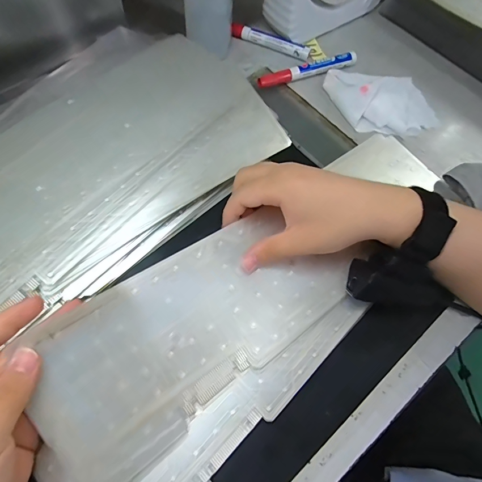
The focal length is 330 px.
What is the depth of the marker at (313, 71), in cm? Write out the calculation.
Opposite edges: (257, 84), (356, 57)
Real span across the line of sight ≈ 13.4 cm
Span in the image = √((356 − 257)² + (84 − 57)²) = 103 px
Distance from the camera = focal length × real span ÷ span in the image = 330 × 13.4 ÷ 103 = 42.9 cm
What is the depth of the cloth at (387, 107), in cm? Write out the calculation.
Opposite edges: (330, 99), (433, 110)
Real span across the line of sight ≈ 12.9 cm
Span in the image = √((433 − 330)² + (110 − 99)²) = 104 px
Distance from the camera = focal length × real span ÷ span in the image = 330 × 12.9 ÷ 104 = 40.9 cm
